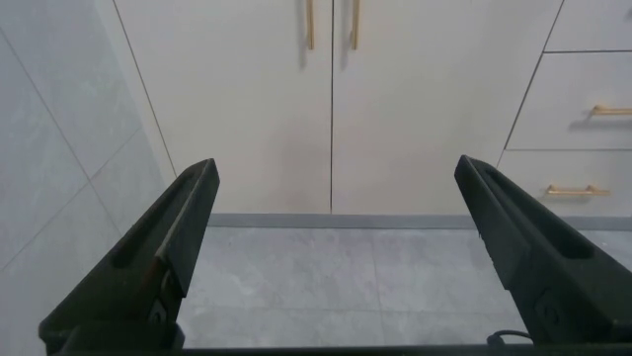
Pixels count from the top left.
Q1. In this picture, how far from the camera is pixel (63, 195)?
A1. 53.4 cm

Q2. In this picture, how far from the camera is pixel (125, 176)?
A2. 70.1 cm

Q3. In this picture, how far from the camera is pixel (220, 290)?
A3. 87.5 cm

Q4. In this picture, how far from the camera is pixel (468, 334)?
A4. 76.5 cm

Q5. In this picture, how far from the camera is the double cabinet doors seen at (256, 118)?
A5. 74.0 cm

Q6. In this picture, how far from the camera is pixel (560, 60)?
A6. 62.5 cm

